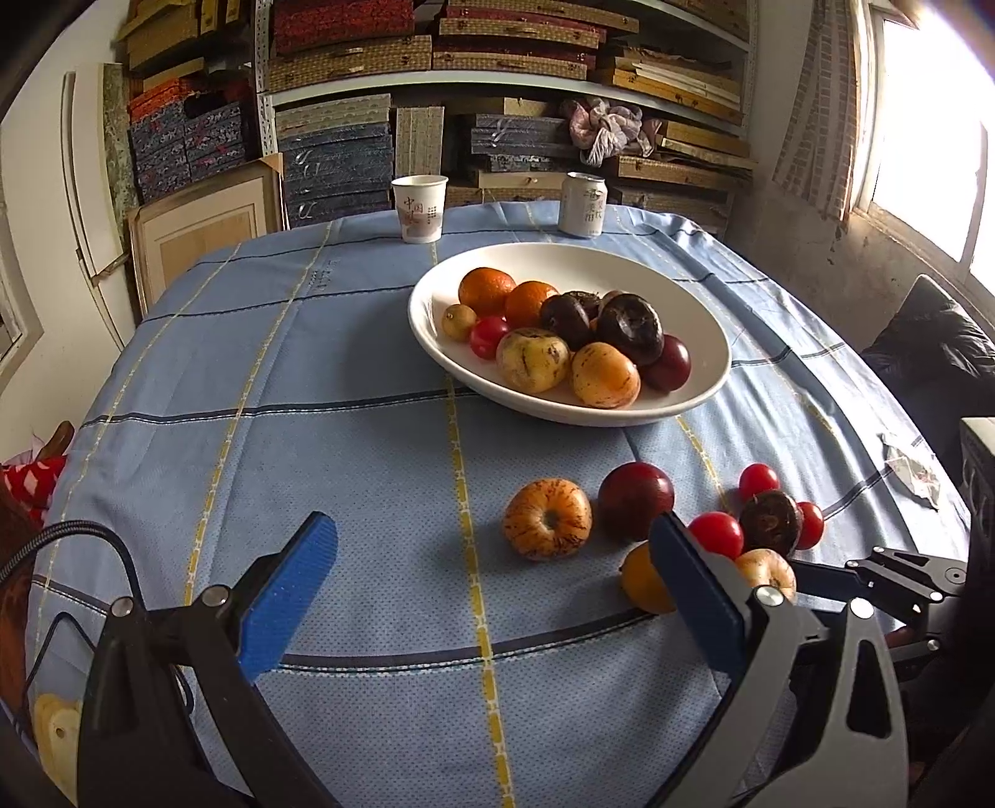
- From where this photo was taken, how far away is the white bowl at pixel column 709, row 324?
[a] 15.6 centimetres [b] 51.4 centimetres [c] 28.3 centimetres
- c
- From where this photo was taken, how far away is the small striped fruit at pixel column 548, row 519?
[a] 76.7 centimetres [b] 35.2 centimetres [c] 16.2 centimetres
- c
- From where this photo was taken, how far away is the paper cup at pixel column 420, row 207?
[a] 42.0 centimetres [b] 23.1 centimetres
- a
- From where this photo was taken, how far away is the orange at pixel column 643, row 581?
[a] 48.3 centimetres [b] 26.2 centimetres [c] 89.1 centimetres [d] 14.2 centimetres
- d
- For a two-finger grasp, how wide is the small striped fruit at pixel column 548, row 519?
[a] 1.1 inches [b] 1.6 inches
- b
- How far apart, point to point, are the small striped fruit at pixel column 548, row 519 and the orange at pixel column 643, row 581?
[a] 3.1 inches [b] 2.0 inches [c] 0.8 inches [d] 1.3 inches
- b
